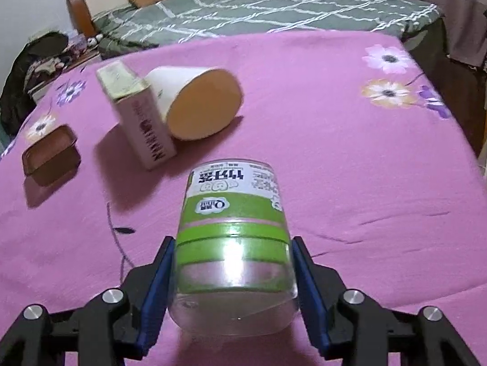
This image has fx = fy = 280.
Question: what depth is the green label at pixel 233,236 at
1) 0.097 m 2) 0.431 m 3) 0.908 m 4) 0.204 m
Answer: 1

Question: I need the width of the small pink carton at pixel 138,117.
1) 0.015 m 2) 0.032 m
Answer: 2

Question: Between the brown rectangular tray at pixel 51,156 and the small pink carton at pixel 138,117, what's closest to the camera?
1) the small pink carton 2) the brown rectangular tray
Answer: 1

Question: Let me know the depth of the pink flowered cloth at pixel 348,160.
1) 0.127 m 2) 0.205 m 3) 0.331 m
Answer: 2

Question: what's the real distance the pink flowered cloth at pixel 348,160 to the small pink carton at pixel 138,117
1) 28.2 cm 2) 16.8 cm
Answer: 2

